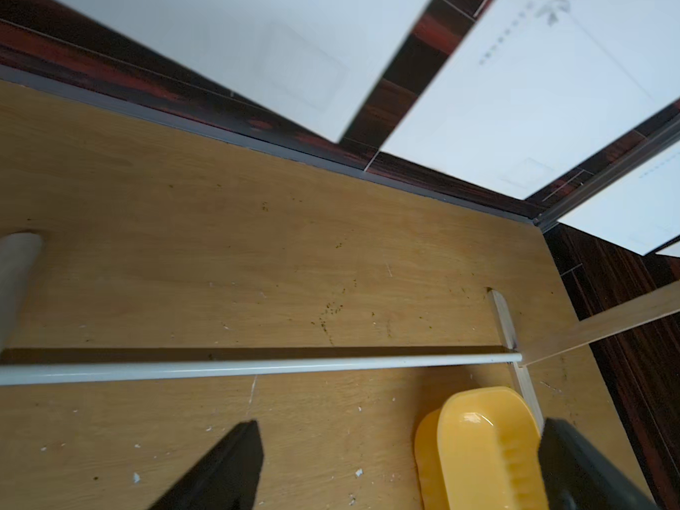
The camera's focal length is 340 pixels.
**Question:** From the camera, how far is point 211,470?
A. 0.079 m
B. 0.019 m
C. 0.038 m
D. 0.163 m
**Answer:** A.

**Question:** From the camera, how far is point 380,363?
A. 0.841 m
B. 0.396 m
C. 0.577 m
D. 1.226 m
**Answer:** B.

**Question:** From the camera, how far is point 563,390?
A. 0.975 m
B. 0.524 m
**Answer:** B.

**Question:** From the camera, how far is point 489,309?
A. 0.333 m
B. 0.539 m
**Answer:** B.

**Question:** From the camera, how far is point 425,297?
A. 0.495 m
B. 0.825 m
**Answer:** A.

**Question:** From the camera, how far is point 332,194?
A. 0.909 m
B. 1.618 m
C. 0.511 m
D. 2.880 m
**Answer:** C.

